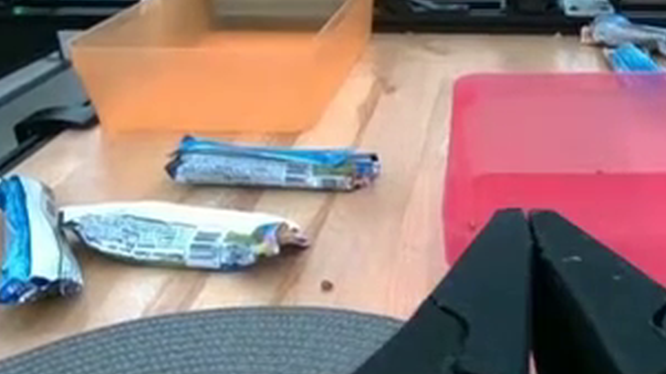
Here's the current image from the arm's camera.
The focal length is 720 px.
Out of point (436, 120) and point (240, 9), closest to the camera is point (436, 120).
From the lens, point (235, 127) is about 21.9 inches away.
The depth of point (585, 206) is 16.3 inches.
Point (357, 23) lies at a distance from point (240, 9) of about 6.8 inches.
